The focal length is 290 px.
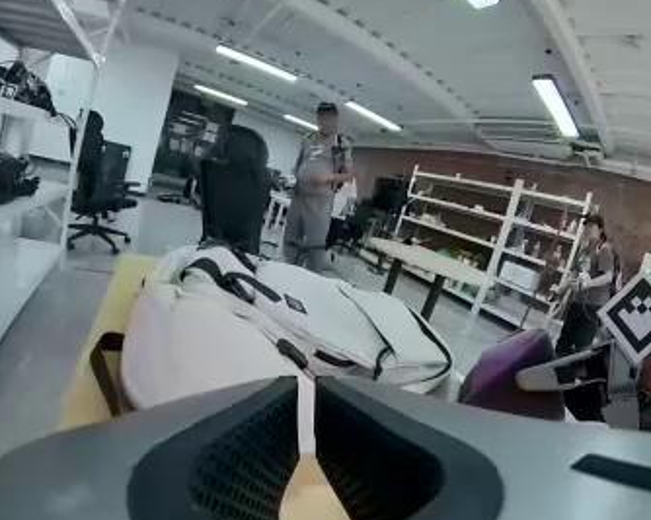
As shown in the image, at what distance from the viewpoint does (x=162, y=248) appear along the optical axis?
274.9 centimetres

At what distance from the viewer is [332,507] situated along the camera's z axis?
23.3 centimetres

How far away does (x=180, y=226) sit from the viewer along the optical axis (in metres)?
3.656

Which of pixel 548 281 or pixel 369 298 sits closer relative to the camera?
pixel 369 298

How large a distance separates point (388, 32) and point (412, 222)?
10.732 ft

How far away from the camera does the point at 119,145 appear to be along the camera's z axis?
4.226 meters

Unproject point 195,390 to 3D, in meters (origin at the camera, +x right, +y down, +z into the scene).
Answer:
(-0.112, 0.118, 0.238)

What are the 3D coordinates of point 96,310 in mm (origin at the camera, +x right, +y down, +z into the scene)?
(-1309, 319, 1421)

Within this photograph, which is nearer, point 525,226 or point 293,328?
point 293,328

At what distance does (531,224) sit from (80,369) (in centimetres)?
480.3

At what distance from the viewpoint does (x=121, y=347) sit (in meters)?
0.313

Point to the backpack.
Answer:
[256,324]

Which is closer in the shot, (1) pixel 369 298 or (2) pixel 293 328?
(2) pixel 293 328

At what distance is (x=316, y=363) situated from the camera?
1.210ft

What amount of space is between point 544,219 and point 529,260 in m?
0.681

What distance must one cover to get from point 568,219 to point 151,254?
520.9 cm

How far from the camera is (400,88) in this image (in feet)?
13.179

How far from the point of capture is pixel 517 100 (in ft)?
10.400
